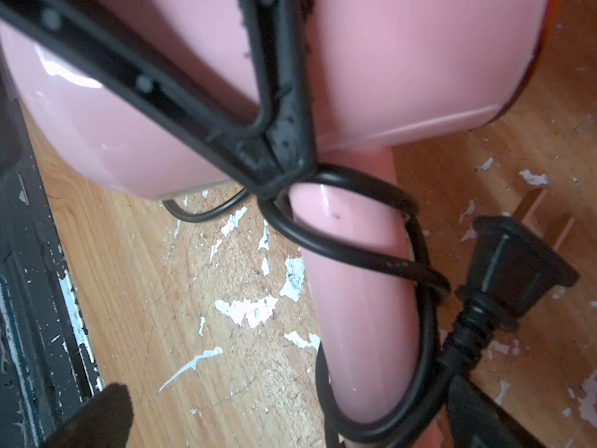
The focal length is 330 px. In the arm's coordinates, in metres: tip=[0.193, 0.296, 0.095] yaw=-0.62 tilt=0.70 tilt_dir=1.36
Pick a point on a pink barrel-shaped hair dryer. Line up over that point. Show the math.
Pink barrel-shaped hair dryer: at (429, 1)
Going straight down, the gripper lands at: (310, 379)
Offset right in the picture ≈ 0.038 m
Offset up in the picture ≈ 0.080 m
Picture right, in the arm's axes = (cos(yaw), sin(yaw)) = (cos(-0.62), sin(-0.62)) = (0.814, -0.581)
Picture up, in the arm's axes = (-sin(yaw), cos(yaw)) = (0.581, 0.814)
Move = offset right × picture right + offset up × picture up = 0.038 × (0.814, -0.581) + 0.080 × (0.581, 0.814) = (0.077, 0.043) m
Target = tip + move = (0.193, 0.296) + (0.077, 0.043) = (0.270, 0.339) m
Length of the move = √(0.077² + 0.043²) = 0.088 m
Lined up before the move (within 0.02 m)? 0.088 ≥ 0.02, so no
